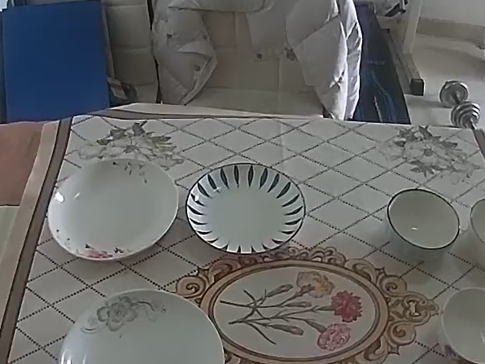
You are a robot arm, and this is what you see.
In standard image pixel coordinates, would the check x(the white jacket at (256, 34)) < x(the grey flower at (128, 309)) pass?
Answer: No
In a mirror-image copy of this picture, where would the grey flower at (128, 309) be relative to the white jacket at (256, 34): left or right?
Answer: Right
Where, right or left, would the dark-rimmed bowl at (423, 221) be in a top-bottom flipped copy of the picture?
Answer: Right
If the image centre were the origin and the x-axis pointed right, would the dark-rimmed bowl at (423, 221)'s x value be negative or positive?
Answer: Positive
